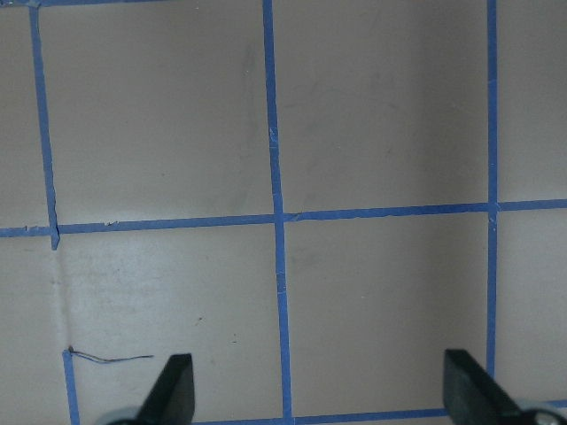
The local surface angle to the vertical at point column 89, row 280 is 90 degrees.
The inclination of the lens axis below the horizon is 83 degrees.
